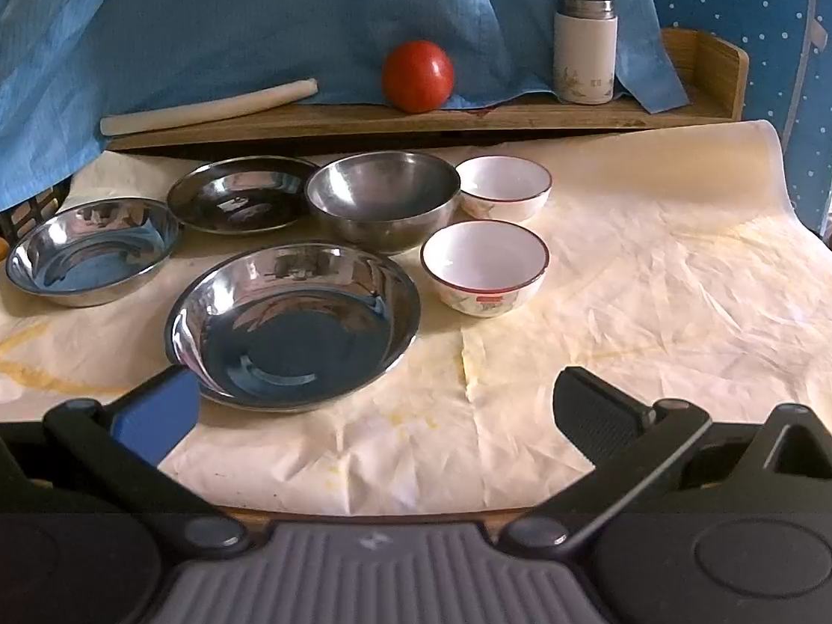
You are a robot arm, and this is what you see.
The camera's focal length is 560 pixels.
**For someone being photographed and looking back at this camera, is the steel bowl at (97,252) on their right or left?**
right

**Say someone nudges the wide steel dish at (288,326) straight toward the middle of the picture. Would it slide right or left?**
right

